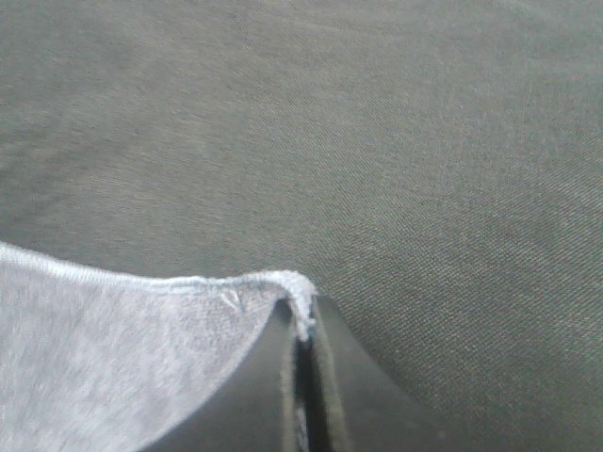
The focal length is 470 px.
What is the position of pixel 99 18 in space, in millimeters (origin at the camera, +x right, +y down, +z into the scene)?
(-164, -155, 387)

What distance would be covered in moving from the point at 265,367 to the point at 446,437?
3.3 cm

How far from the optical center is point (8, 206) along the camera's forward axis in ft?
0.891

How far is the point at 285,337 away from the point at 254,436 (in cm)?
3.1

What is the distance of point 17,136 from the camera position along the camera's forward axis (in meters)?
0.306

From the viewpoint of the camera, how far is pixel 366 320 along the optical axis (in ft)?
0.755

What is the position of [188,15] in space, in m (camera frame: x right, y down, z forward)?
(-0.093, -0.160, 0.392)

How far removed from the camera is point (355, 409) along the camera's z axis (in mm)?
70

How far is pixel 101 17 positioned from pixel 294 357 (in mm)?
386

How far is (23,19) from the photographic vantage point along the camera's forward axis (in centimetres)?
38.6

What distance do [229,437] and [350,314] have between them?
174 mm

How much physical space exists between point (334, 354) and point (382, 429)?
0.024m

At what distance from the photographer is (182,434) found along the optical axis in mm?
64

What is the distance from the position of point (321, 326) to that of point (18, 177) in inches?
10.16

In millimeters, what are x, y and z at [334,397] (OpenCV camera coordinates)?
(5, 29, 74)

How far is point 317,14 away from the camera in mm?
391

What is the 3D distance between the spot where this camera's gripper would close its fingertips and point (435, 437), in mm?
61

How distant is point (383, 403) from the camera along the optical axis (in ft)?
0.236

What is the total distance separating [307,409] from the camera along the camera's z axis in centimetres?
10.9
